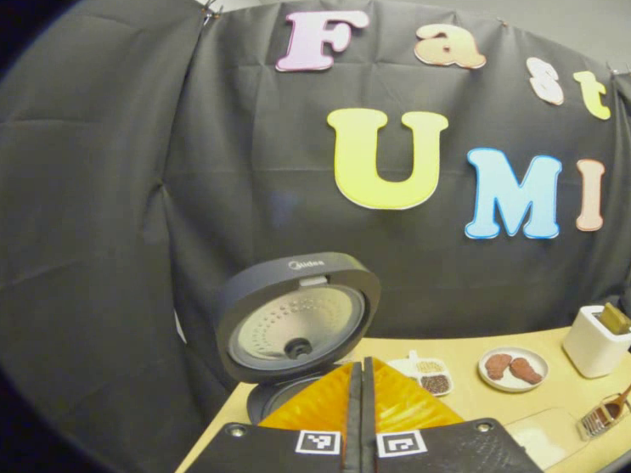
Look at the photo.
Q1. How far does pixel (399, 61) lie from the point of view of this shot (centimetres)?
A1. The distance between the lens and pixel (399, 61) is 67.7 centimetres.

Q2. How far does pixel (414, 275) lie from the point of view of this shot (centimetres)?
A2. The distance between the lens and pixel (414, 275) is 80.9 centimetres.

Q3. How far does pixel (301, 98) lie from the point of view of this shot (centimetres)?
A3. The distance between the lens and pixel (301, 98) is 76.0 centimetres.

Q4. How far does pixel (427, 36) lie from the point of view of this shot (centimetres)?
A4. The distance between the lens and pixel (427, 36) is 62.9 centimetres.

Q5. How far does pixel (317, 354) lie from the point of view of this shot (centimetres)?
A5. The distance between the lens and pixel (317, 354) is 43.7 centimetres.

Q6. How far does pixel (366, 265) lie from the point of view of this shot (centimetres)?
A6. The distance between the lens and pixel (366, 265) is 82.6 centimetres.

